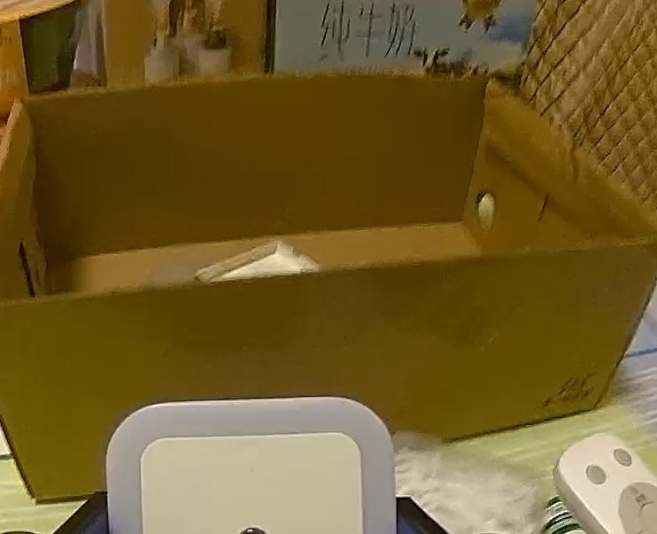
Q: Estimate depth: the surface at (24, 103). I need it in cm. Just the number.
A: 37.7
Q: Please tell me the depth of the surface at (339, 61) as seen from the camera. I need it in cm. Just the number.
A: 55.3
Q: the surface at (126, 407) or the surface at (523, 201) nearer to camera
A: surface at (126, 407)
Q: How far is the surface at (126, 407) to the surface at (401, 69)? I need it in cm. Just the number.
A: 42.4
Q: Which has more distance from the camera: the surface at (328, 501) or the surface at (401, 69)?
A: surface at (401, 69)
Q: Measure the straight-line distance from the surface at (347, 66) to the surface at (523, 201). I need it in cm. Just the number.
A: 20.6
